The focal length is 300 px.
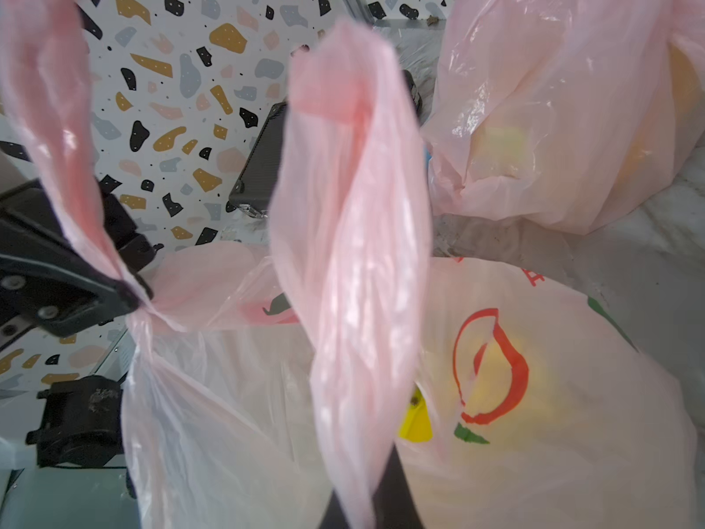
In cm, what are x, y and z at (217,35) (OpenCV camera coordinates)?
(-24.3, -38.7, 55.2)

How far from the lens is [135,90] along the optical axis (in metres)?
0.528

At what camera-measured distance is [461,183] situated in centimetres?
26.7

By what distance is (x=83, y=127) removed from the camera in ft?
0.368

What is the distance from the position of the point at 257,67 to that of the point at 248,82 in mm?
32

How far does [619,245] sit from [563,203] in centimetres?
9.1

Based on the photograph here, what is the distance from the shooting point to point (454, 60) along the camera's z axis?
0.778ft

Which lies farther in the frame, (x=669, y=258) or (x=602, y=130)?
(x=669, y=258)

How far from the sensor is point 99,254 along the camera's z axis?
136 mm

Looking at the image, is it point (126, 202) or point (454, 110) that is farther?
point (126, 202)

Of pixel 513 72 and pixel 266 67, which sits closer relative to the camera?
pixel 513 72

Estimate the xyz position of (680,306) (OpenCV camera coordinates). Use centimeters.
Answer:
(25.2, 3.0, 21.0)

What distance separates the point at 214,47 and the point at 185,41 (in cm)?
4.6

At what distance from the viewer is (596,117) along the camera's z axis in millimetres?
172

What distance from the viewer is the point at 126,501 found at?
1.538 feet

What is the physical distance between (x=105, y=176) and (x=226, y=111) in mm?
243

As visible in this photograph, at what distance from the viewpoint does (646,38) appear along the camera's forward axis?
15.0cm
